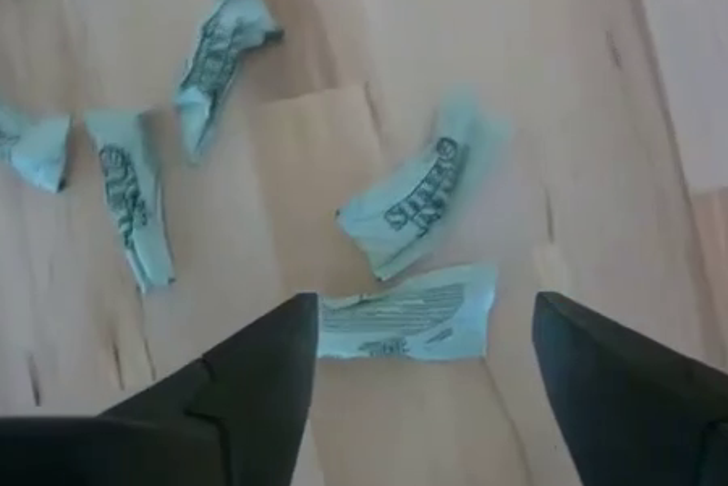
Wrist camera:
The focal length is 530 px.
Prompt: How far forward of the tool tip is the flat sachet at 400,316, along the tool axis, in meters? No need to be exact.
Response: Close to 0.04 meters.

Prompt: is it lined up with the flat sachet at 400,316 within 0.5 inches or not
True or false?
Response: false

